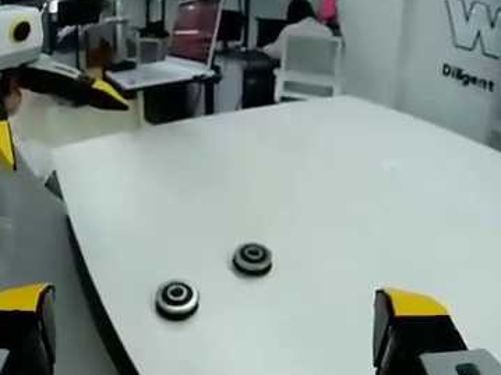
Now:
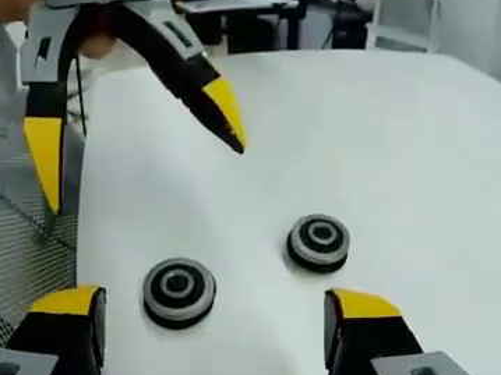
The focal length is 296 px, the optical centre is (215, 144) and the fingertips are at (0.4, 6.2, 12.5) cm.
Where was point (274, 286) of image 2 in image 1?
[232, 289]
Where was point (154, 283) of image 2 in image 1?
[163, 293]
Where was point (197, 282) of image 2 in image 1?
[188, 290]
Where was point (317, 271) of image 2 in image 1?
[255, 275]
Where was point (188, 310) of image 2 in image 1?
[185, 307]
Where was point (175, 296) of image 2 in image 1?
[176, 299]
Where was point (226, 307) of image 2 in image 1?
[207, 305]
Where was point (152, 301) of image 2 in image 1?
[163, 303]
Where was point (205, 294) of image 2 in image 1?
[194, 297]
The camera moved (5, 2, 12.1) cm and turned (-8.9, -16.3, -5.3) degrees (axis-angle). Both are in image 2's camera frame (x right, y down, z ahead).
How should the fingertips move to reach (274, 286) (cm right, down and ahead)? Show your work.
Match in image 1: (232, 289)
Lens distortion: too large to triangulate
Depth by eye ≈ 17.0 cm
Right of the camera ≈ 3.7 cm
Down from the camera ≈ 9.0 cm
Offset = (right, down, depth) − fingertips = (3.7, 9.0, 17.0) − (0.4, 6.2, 12.5) = (3.3, 2.8, 4.5) cm
Between the fingers? no
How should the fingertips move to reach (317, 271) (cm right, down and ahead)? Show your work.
Match in image 1: (255, 275)
Lens distortion: too large to triangulate
Depth by eye ≈ 17.2 cm
Right of the camera ≈ 6.6 cm
Down from the camera ≈ 8.2 cm
Offset = (right, down, depth) − fingertips = (6.6, 8.2, 17.2) − (0.4, 6.2, 12.5) = (6.2, 2.0, 4.7) cm
Between the fingers? no
